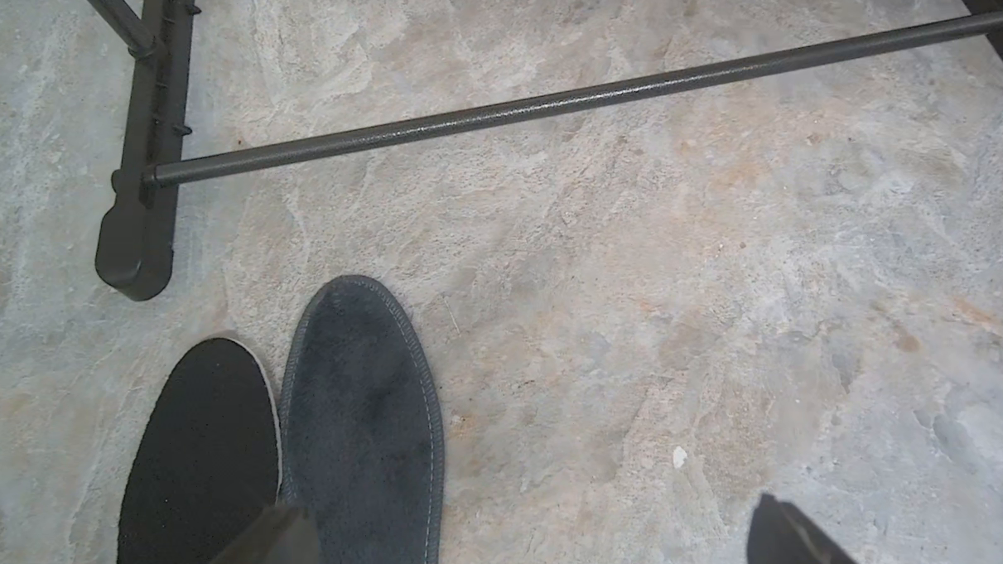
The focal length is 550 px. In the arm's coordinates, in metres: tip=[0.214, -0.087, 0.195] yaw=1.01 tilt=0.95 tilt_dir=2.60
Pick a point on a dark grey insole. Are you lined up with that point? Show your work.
Dark grey insole: at (363, 460)
Where the gripper would land if lowered straight down: (546, 519)
Offset right in the picture ≈ -0.089 m
Offset up in the picture ≈ 0.025 m
Picture right, in the arm's axes = (cos(yaw), sin(yaw)) = (cos(1.01), sin(1.01)) = (0.532, 0.847)
Picture up, in the arm's axes = (-sin(yaw), cos(yaw)) = (-0.847, 0.532)
Move = offset right × picture right + offset up × picture up = -0.089 × (0.532, 0.847) + 0.025 × (-0.847, 0.532) = (-0.069, -0.062) m
Goal = tip + move = (0.214, -0.087) + (-0.069, -0.062) = (0.145, -0.149) m
Distance to move = √((-0.069)² + (-0.062)²) = 0.093 m
Lined up (within 0.02 m)? 0.093 ≥ 0.02, so no
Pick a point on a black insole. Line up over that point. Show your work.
Black insole: at (201, 475)
Where the gripper would land if lowered straight down: (546, 519)
Offset right in the picture ≈ -0.166 m
Offset up in the picture ≈ 0.018 m
Picture right, in the arm's axes = (cos(yaw), sin(yaw)) = (cos(1.01), sin(1.01)) = (0.532, 0.847)
Picture up, in the arm's axes = (-sin(yaw), cos(yaw)) = (-0.847, 0.532)
Move = offset right × picture right + offset up × picture up = -0.166 × (0.532, 0.847) + 0.018 × (-0.847, 0.532) = (-0.104, -0.131) m
Goal = tip + move = (0.214, -0.087) + (-0.104, -0.131) = (0.110, -0.218) m
Distance to move = √((-0.104)² + (-0.131)²) = 0.167 m
Lined up before moving (within 0.02 m)? 0.167 ≥ 0.02, so no
